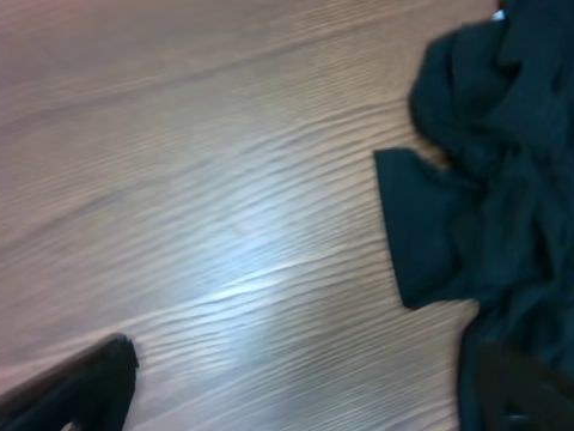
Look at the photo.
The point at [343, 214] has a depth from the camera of 0.37 m.
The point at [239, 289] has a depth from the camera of 0.36 m.
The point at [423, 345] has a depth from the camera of 0.35 m.
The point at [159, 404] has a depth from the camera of 0.35 m.
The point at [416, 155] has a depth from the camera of 0.37 m.
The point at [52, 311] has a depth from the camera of 0.36 m.
